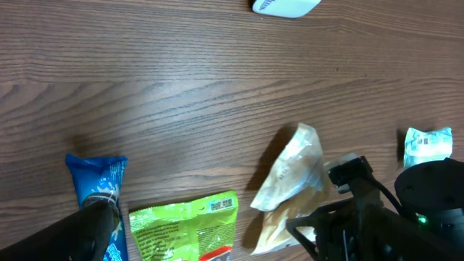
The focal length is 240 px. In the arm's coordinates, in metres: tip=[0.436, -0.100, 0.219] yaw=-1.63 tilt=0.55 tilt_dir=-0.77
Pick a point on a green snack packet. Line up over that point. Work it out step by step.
Green snack packet: pixel (183, 231)
Going straight down, the gripper lands at: (167, 148)
Offset right in the image ≈ 0.017 m
Offset up in the image ≈ -0.106 m
Image right, in the arm's axes = (cos(yaw), sin(yaw)) = (cos(-1.63), sin(-1.63)) = (-0.059, -0.998)
Image up, in the arm's axes = (-sin(yaw), cos(yaw)) = (0.998, -0.059)
Move = offset right * image right + offset up * image up = 0.017 * (-0.059, -0.998) + (-0.106) * (0.998, -0.059) = (-0.107, -0.011) m
Target = tip + move = (0.436, -0.100) + (-0.107, -0.011) = (0.329, -0.111) m
Length of the move = sqrt((-0.107)^2 + (-0.011)^2) = 0.108 m
Lined up to begin with (within 0.02 m)? 0.108 >= 0.02, so no
